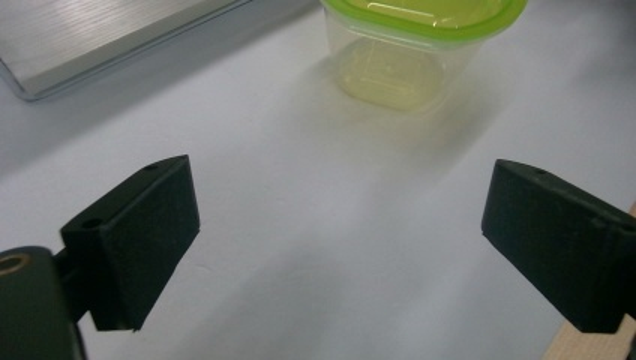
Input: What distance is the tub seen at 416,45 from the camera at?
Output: 5.4 inches
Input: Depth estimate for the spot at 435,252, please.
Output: 5.8 inches
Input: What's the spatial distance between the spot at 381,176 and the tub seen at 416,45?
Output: 2.5 inches
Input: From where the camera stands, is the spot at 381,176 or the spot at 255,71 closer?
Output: the spot at 381,176
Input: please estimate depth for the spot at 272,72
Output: 8.1 inches
